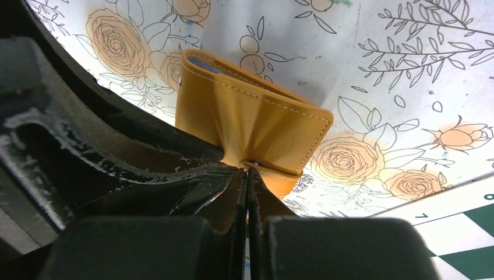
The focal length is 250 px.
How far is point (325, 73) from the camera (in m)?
0.12
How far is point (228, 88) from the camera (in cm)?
11.7
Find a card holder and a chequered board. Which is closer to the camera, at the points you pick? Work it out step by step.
Card holder: pixel (249, 116), depth: about 12.4 cm
Chequered board: pixel (458, 234), depth: about 15.7 cm
Compare the depths: 12.4 < 15.7
Answer: card holder
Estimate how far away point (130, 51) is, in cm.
14.2
